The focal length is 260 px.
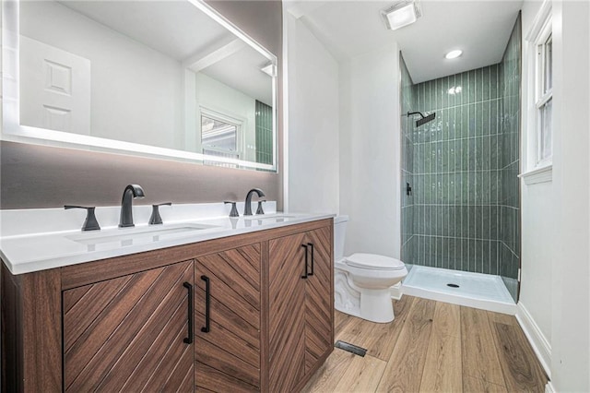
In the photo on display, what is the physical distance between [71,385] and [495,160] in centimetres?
381

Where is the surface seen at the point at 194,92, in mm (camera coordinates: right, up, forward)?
(-568, 583, 1443)

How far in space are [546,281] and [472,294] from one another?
3.27 ft

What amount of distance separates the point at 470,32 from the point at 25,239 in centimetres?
335

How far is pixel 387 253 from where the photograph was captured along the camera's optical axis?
2.59 m

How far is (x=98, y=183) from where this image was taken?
1.05 metres

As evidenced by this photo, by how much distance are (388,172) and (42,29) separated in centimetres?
252

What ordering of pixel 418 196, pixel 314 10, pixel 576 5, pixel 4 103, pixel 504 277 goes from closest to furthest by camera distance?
pixel 4 103 → pixel 576 5 → pixel 314 10 → pixel 504 277 → pixel 418 196

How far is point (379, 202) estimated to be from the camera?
8.68 feet

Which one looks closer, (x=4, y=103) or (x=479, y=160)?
(x=4, y=103)

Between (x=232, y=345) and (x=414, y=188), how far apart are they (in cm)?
311

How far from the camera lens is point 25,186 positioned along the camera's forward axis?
2.85ft

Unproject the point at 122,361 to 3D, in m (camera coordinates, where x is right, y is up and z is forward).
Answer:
(-0.42, -0.40, 0.62)

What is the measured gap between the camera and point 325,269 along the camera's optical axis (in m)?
1.49

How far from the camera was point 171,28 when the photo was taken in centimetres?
133

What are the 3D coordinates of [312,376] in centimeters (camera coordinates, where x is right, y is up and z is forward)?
(10, -100, 143)

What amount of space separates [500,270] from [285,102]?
119 inches

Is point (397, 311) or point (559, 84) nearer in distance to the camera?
point (559, 84)

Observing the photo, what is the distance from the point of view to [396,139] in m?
2.56

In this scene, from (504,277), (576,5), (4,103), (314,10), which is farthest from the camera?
(504,277)

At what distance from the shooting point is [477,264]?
3.08 metres

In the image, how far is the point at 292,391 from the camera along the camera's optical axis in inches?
47.3
